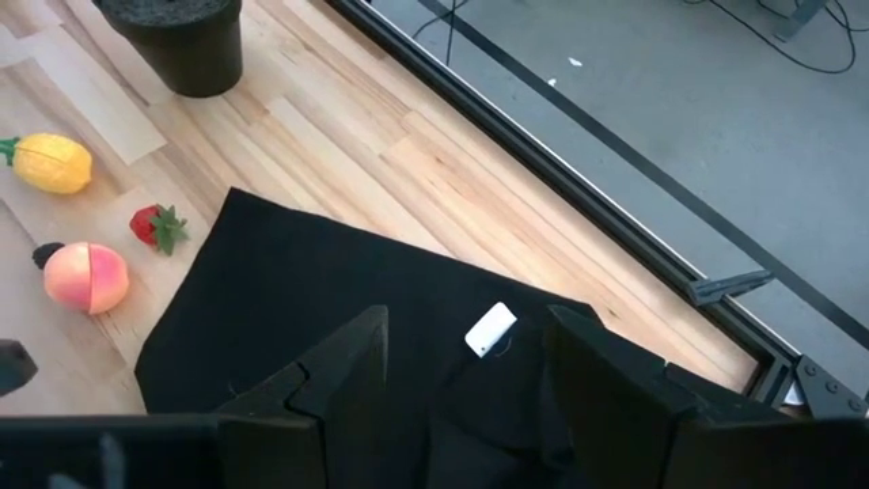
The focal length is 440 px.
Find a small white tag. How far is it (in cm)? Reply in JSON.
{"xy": [496, 321], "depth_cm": 38.1}
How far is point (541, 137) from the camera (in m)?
1.623
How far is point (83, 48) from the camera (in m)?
0.464
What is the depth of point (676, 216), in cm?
154.7
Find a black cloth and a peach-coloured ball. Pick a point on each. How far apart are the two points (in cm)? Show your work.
Black cloth: pixel (291, 270), depth: about 38.0 cm
Peach-coloured ball: pixel (86, 266), depth: about 31.7 cm
Difference across the image: about 12.9 cm
Depth difference = 38.0 - 31.7 = 6.3 cm
Straight-line distance = sqrt(difference across the image^2 + depth difference^2) = sqrt(12.9^2 + 6.3^2) = 14.4 cm
